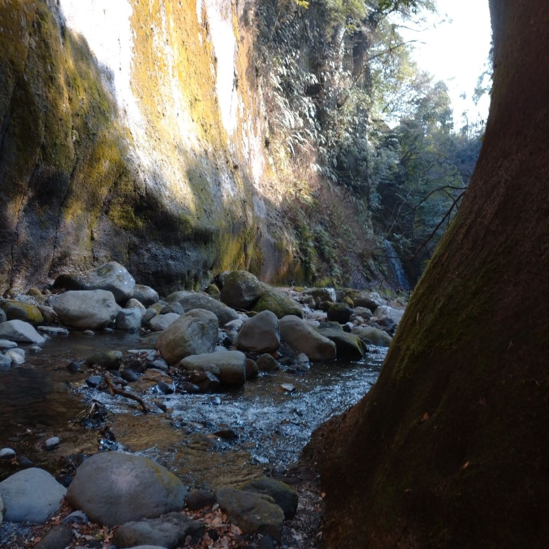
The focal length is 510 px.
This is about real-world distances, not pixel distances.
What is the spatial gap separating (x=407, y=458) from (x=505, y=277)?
1.90 feet

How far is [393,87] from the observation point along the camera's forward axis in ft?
78.4

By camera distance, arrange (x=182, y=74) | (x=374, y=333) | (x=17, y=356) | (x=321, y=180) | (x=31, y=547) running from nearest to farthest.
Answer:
1. (x=31, y=547)
2. (x=17, y=356)
3. (x=374, y=333)
4. (x=182, y=74)
5. (x=321, y=180)

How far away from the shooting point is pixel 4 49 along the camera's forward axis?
4.87 metres

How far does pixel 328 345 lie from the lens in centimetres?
570

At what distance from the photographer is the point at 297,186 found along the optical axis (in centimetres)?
1579

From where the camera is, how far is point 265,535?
1.76 m

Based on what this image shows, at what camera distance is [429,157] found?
25062 millimetres

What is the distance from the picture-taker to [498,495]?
1119 millimetres

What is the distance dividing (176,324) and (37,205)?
216 cm

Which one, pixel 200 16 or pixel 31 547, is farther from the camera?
pixel 200 16

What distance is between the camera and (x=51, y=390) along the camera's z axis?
11.2 ft

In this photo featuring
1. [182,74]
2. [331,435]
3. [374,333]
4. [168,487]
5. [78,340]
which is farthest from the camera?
[182,74]

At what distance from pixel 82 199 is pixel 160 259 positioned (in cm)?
163

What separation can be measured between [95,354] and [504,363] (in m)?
3.59

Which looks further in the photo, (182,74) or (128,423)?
(182,74)

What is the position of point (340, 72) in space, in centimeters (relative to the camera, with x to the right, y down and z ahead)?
(233, -718, 1805)

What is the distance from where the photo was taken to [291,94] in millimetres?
15930

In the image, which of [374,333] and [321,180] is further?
[321,180]

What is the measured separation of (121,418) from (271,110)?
13102 mm

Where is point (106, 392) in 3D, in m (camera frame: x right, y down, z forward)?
(-1.17, 0.82, 3.54)

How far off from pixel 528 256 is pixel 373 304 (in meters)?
9.24

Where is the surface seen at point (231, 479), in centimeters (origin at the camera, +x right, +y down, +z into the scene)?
(-20, 96, 240)
